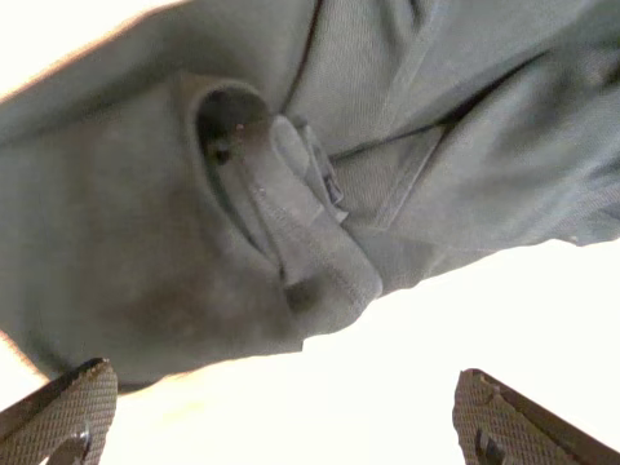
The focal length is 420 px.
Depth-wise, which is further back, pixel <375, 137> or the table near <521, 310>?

The table near <521, 310> is more distant.

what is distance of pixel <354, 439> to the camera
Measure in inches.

Maybe 11.8 inches.

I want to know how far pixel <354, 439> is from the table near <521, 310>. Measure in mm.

The distance is about 145 millimeters.

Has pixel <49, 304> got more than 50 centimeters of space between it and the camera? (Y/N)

N

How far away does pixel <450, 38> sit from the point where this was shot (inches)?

Roughly 6.9 inches from the viewpoint.

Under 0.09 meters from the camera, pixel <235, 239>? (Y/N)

N

